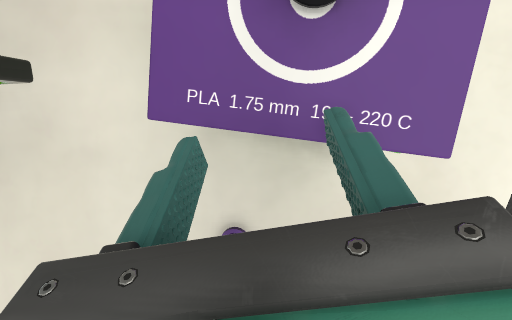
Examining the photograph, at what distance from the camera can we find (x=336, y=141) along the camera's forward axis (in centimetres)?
11.6

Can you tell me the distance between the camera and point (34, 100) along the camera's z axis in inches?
16.87

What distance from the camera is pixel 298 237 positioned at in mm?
63

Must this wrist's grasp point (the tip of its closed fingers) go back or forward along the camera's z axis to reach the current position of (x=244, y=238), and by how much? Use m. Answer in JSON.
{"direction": "back", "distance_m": 0.086}

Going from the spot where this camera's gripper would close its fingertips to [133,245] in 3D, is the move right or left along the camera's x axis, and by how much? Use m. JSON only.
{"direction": "left", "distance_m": 0.040}

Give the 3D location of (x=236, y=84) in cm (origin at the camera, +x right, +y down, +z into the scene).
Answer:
(-1.3, -5.1, 19.5)

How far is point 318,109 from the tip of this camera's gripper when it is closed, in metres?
0.06

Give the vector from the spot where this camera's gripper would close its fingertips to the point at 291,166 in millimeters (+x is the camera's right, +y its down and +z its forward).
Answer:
(47, 20, 251)

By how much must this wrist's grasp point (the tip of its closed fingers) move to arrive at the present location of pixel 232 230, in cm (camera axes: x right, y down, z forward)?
(-3.8, 11.5, 27.0)

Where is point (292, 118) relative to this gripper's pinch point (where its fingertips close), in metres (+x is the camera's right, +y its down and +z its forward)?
(0.022, -0.017, 0.043)

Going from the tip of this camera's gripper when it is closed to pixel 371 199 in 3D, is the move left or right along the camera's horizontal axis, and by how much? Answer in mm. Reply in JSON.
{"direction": "right", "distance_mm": 31}

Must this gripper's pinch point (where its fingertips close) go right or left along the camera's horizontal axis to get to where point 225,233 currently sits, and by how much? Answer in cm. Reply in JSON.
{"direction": "left", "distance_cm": 4.8}

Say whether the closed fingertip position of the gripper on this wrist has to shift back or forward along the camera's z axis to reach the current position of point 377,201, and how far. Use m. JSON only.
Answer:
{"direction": "back", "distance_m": 0.070}

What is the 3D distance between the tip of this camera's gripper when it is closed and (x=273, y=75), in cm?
6.0

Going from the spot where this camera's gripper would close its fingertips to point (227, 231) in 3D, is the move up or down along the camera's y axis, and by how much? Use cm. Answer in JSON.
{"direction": "down", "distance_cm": 11.6}

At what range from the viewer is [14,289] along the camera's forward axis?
49.5 cm

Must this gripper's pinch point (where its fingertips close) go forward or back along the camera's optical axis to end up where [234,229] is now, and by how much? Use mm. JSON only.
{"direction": "forward", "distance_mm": 269}

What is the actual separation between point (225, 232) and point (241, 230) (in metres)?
0.02
